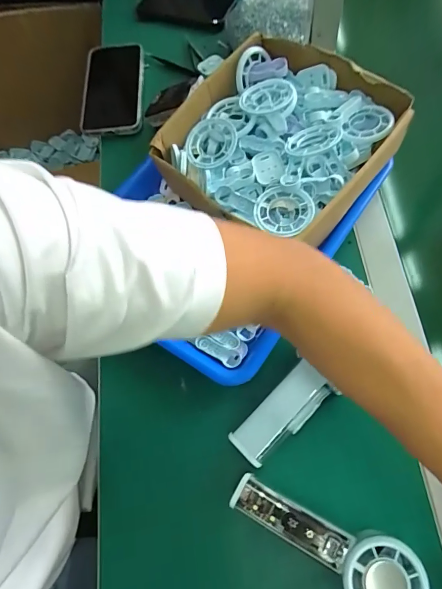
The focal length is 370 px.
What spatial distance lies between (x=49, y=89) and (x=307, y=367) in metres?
0.830

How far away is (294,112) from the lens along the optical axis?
0.404 metres

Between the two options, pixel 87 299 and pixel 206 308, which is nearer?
pixel 87 299

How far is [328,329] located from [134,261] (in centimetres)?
12.1

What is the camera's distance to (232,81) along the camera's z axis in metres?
0.423

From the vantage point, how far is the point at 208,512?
34.7cm

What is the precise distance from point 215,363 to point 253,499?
128mm

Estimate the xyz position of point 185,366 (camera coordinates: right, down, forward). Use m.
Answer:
(-0.034, 0.075, 0.370)

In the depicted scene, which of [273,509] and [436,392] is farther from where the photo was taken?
[273,509]

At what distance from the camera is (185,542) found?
33.8cm

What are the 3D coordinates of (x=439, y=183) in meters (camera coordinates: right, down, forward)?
(0.483, -0.242, 0.785)

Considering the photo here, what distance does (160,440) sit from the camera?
1.196 feet

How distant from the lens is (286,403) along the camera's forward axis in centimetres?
32.0

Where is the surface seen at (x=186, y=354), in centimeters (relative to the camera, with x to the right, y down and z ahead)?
(-3.2, 6.1, 35.8)

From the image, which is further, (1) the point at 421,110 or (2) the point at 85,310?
(1) the point at 421,110

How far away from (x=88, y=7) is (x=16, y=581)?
0.799m

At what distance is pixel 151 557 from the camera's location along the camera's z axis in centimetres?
33.1

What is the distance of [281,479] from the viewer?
323 mm

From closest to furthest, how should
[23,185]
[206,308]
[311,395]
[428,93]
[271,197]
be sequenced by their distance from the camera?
[23,185]
[206,308]
[311,395]
[271,197]
[428,93]

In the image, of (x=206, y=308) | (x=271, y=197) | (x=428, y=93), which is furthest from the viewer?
(x=428, y=93)

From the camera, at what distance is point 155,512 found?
0.347 metres

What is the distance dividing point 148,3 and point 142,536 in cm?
78.1

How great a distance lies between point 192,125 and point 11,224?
304mm
